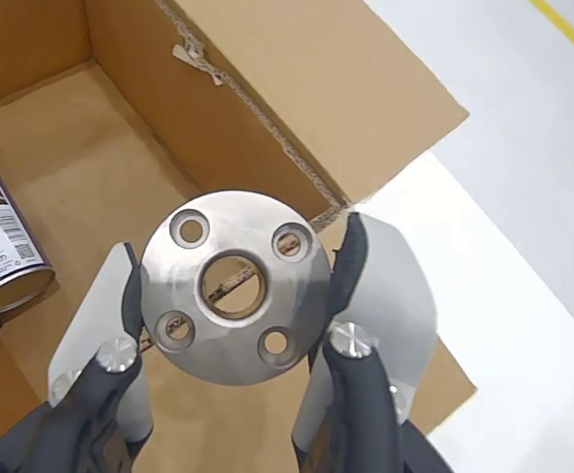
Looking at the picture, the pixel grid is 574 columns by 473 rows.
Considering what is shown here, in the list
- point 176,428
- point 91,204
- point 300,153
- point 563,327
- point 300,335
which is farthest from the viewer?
point 563,327

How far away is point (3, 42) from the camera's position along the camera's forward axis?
12.83 inches

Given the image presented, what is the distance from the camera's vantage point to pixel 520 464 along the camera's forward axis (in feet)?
1.344

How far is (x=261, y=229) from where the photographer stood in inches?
4.75

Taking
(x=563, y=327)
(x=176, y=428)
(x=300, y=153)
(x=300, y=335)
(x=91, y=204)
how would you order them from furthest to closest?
(x=563, y=327)
(x=91, y=204)
(x=300, y=153)
(x=176, y=428)
(x=300, y=335)

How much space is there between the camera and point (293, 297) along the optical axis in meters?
0.118

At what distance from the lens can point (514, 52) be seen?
1722 mm

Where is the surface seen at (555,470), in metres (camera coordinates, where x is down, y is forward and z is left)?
(0.227, 0.419, -0.261)

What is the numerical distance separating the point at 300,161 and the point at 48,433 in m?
0.218

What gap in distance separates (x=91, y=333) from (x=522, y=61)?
201.1cm

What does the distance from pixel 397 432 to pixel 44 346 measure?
0.327 meters

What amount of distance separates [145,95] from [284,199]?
18.3cm

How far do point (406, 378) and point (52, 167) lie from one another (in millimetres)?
377

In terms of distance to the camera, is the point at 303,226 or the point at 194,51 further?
the point at 194,51

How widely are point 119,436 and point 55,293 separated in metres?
0.294

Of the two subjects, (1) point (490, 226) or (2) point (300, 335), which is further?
(1) point (490, 226)

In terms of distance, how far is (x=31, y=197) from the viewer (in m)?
0.348

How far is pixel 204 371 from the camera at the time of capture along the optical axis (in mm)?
114

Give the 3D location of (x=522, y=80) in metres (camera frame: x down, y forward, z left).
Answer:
(-0.588, 1.674, -0.881)

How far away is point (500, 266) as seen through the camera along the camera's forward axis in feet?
1.591

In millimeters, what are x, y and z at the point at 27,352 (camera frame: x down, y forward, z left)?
(94, 309, 211)

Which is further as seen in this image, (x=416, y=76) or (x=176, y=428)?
(x=416, y=76)

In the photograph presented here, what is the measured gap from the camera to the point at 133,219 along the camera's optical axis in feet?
1.219
